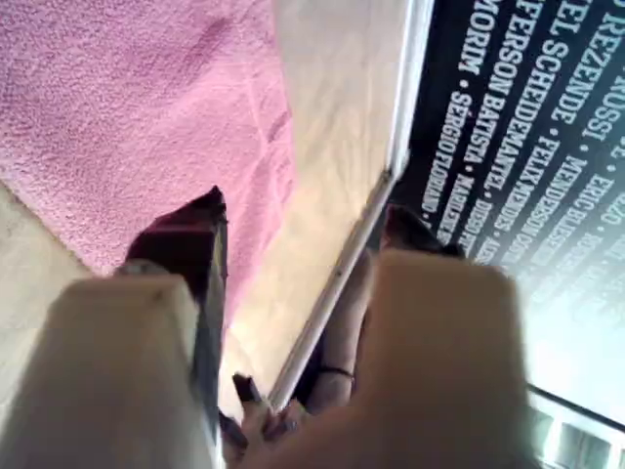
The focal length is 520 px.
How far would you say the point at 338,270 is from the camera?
0.690 meters
